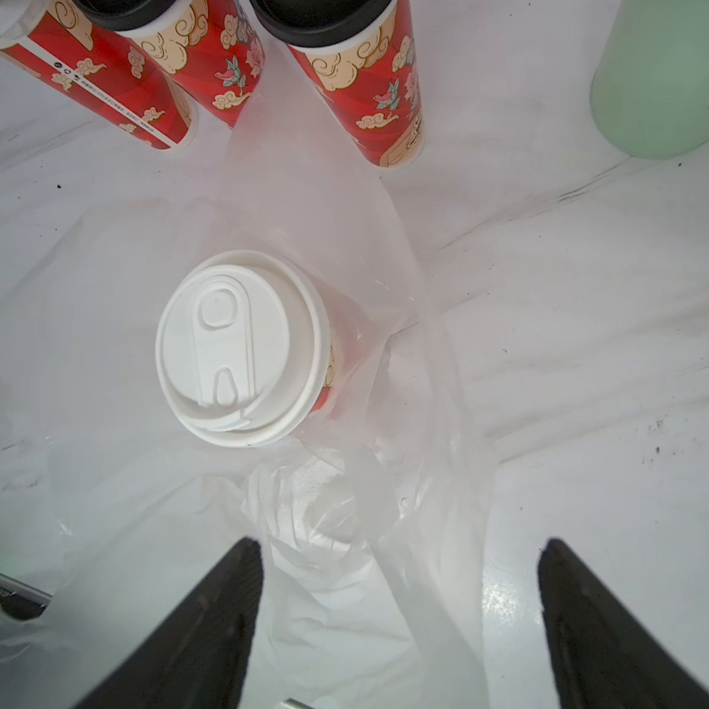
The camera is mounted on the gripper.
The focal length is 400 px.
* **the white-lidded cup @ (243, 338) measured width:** 84 millimeters
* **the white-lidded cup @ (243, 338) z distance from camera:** 178 millimeters
